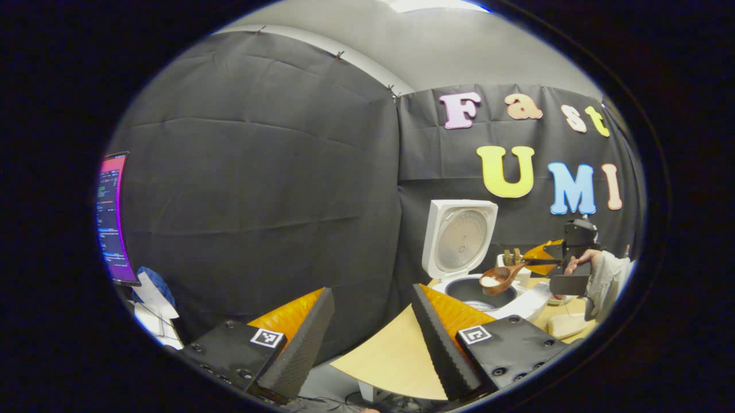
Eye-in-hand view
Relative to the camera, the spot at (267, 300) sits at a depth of 0.545 m.
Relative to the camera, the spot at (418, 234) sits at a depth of 1.094 m.
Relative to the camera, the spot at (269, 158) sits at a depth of 0.548 m.
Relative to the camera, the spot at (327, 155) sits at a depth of 0.773 m.
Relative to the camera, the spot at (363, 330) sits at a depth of 0.976 m.
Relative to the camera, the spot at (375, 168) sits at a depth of 1.032 m.
